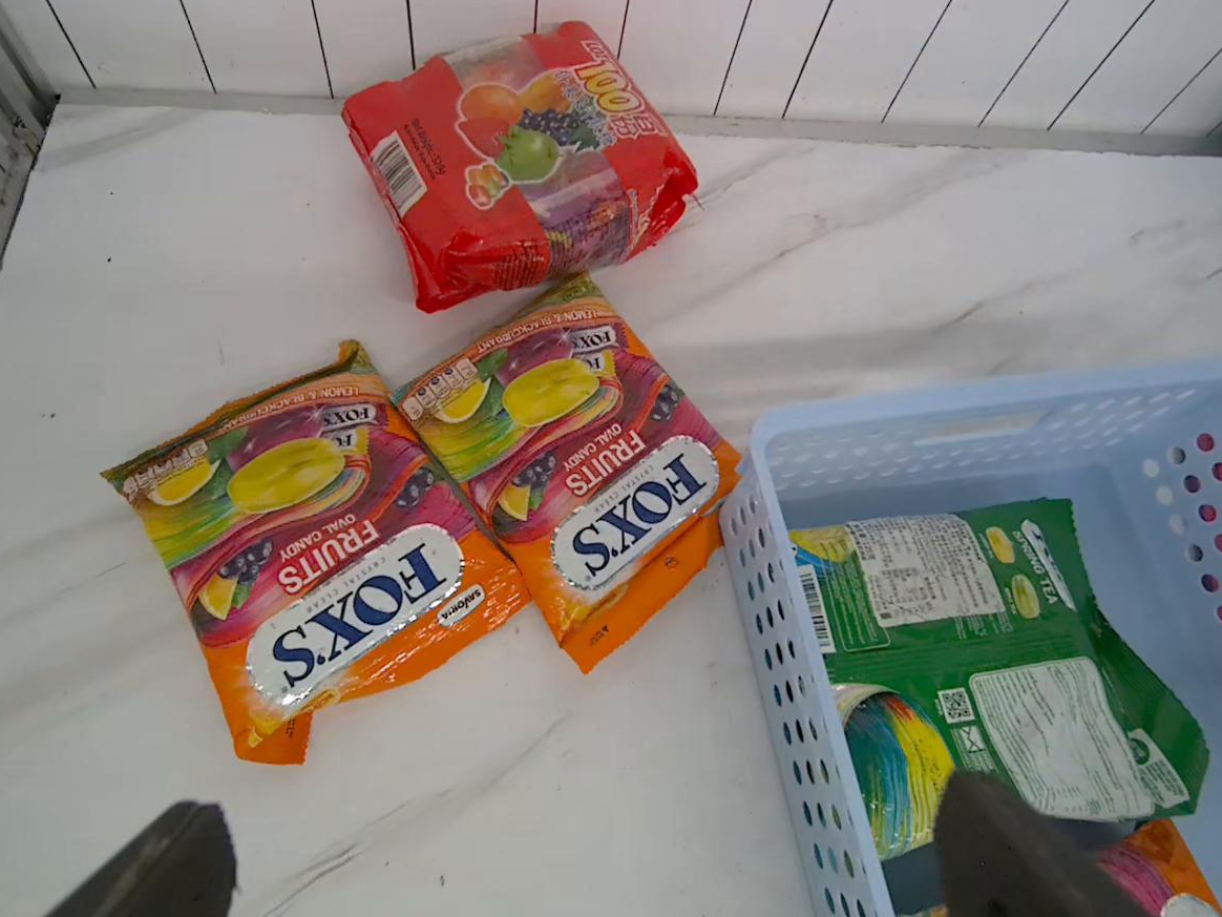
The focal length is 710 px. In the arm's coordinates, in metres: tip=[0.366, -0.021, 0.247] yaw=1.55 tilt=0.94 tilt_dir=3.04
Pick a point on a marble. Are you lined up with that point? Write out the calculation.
Marble: pixel (519, 865)
Going straight down, the gripper lands at: (478, 811)
Gap right in the image ≈ 0.018 m
Gap up in the image ≈ -0.020 m
Image right, in the arm's axes = (cos(yaw), sin(yaw)) = (cos(1.55), sin(1.55)) = (0.021, 1.000)
Image up, in the arm's axes = (-sin(yaw), cos(yaw)) = (-1.000, 0.021)
Move = gap right × image right + gap up × image up = 0.018 × (0.021, 1.000) + (-0.020) × (-1.000, 0.021) = (0.020, 0.018) m
Target = tip + move = (0.366, -0.021) + (0.020, 0.018) = (0.386, -0.003) m
Distance to move = √(0.020² + 0.018²) = 0.027 m
Lined up (within 0.02 m)? 0.027 ≥ 0.02, so no
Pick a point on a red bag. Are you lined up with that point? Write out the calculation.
Red bag: pixel (525, 161)
Going straight down, the gripper lands at: (478, 811)
Gap right in the image ≈ 0.012 m
Gap up in the image ≈ 0.285 m
Image right, in the arm's axes = (cos(yaw), sin(yaw)) = (cos(1.55), sin(1.55)) = (0.021, 1.000)
Image up, in the arm's axes = (-sin(yaw), cos(yaw)) = (-1.000, 0.021)
Move = gap right × image right + gap up × image up = 0.012 × (0.021, 1.000) + 0.285 × (-1.000, 0.021) = (-0.285, 0.018) m
Target = tip + move = (0.366, -0.021) + (-0.285, 0.018) = (0.081, -0.003) m
Distance to move = √((-0.285)² + 0.018²) = 0.286 m
Lined up (within 0.02 m)? 0.286 ≥ 0.02, so no
